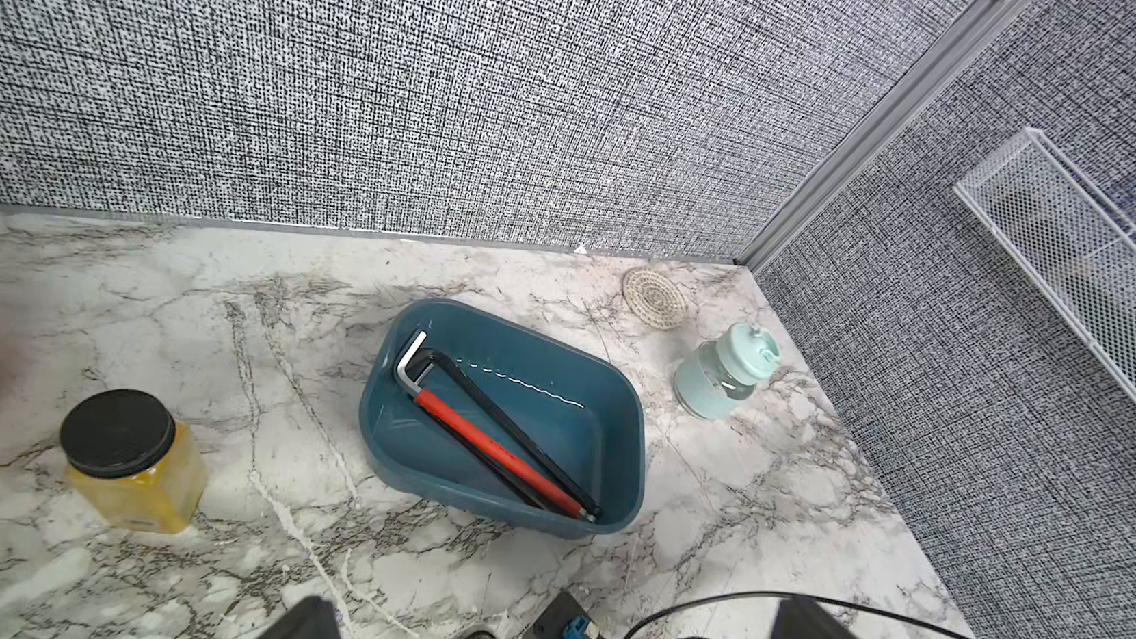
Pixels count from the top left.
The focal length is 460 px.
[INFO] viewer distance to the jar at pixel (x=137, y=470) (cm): 23
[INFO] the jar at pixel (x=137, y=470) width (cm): 6
